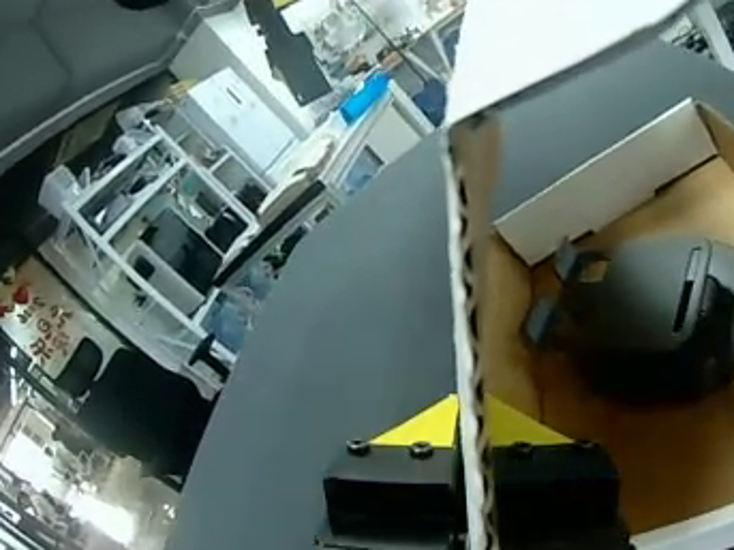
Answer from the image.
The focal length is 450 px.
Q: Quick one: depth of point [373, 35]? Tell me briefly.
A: Estimated at 4.25 meters.
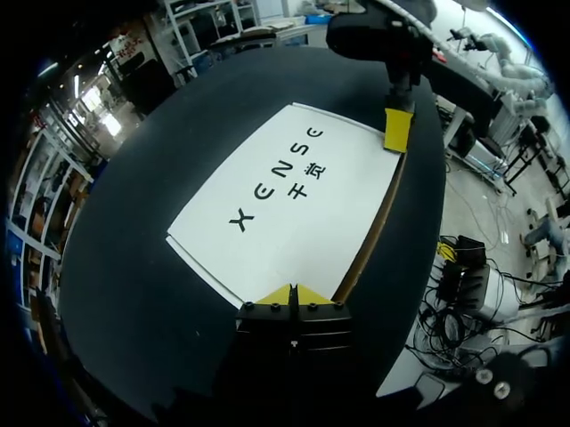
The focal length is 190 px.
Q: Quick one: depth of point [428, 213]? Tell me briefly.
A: Estimated at 0.16 meters.
